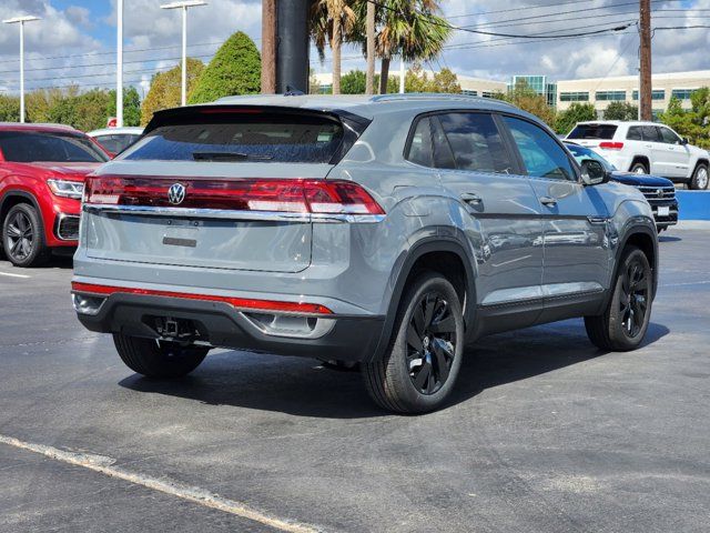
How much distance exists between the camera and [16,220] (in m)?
14.4

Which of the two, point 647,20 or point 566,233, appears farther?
point 647,20

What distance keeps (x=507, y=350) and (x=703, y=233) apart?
16.5 meters

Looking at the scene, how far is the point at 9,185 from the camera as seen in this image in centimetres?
1426

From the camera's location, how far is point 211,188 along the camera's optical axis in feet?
19.3

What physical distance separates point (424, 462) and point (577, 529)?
107 centimetres

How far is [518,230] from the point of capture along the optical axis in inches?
278

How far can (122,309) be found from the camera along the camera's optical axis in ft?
20.2

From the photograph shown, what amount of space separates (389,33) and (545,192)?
3453 centimetres

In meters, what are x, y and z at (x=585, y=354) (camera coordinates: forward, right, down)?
(8.60, 1.70, 0.65)

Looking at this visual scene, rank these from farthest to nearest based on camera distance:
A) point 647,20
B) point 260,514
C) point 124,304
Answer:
point 647,20 → point 124,304 → point 260,514

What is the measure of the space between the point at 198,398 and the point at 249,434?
1001 mm

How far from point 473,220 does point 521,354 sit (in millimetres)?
2219

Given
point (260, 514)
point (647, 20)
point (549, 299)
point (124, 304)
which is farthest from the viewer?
point (647, 20)

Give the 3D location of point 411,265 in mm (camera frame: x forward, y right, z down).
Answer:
(6031, 291, -3)

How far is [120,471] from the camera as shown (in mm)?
5102

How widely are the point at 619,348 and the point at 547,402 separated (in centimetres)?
204

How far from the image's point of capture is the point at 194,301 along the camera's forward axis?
586 cm

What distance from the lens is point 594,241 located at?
8023mm

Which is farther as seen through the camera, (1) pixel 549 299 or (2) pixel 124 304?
(1) pixel 549 299

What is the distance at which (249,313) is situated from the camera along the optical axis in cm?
576

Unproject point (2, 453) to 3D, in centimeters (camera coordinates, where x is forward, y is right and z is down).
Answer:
(539, -163, 87)
